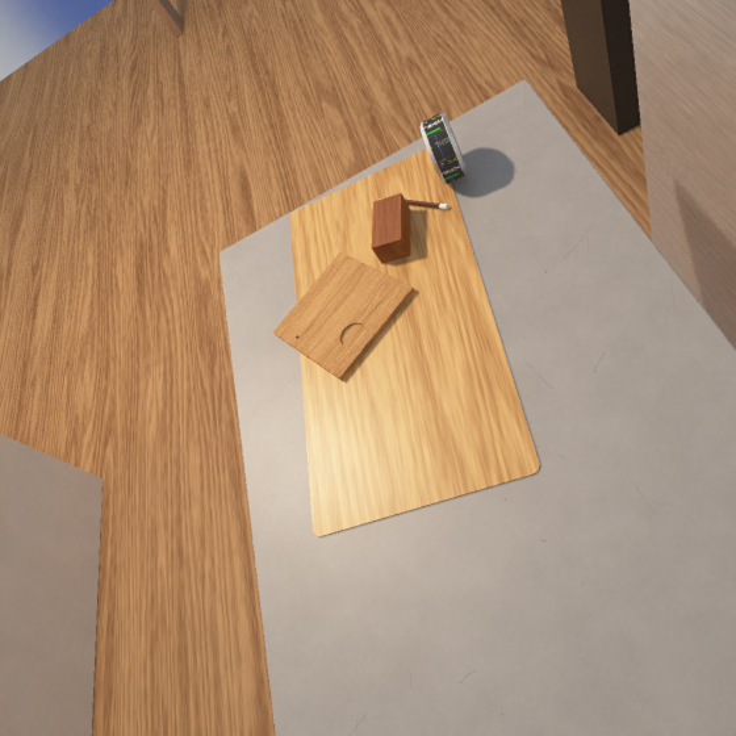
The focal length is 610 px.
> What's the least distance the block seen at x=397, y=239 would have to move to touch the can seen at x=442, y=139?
2.1 inches
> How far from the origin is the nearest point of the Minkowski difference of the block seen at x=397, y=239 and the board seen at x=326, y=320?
0.5 inches
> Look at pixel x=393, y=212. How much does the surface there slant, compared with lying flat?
1 deg
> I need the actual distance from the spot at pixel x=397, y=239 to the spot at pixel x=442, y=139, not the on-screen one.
5.2 inches
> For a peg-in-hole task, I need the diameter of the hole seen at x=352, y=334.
1.4 inches
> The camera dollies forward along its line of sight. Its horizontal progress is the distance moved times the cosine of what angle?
51 deg
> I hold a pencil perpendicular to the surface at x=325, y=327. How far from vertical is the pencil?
0 deg
